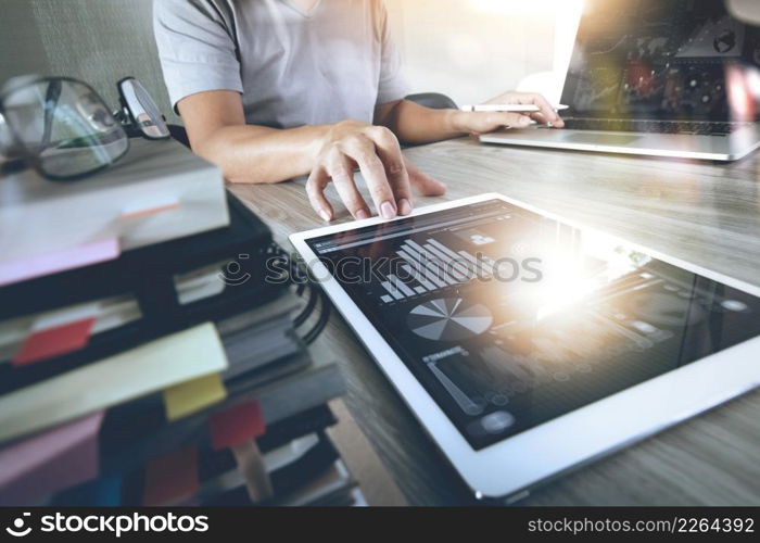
The digital tablet has a depth from the camera of 29.8 centimeters.
Judging by eye, the stylus pen is 82.3 centimeters from the camera.
The pink sticky note at (x=54, y=342) sits 18.9 centimeters from the camera.
The laptop keyboard at (x=654, y=125) lies at a distance from the stylus pen at (x=508, y=108) of about 20.0 centimeters.
The distance between the camera and the laptop keyboard comes out to 71.9 centimeters.
The estimated depth of the yellow sticky note at (x=193, y=395) from the camera is 19.8 centimeters.
Comparing how far the spot at (x=358, y=65) and the spot at (x=178, y=348) are from the camera, the nearer is the spot at (x=178, y=348).
The camera depth at the spot at (x=209, y=116) is 79.9 centimeters.
